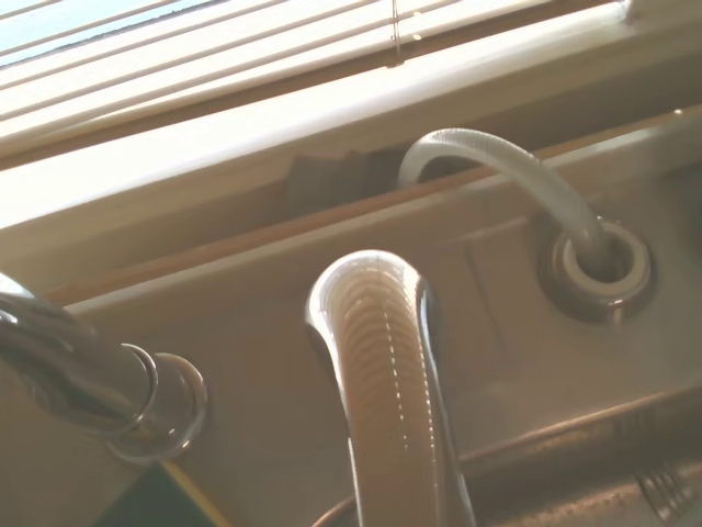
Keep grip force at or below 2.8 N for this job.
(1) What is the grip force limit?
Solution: 2.8 N
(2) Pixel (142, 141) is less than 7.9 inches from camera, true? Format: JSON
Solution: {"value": false}
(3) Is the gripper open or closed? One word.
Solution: Unclear
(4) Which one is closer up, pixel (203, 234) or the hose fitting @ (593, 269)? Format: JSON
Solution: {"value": "hose fitting @ (593, 269)"}
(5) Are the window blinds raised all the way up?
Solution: No, the blinds are lowered over at least the visible part of the window.
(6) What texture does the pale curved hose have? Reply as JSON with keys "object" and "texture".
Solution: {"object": "hose", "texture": "ribbed"}
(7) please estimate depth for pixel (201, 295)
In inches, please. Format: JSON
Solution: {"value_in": 12.3}
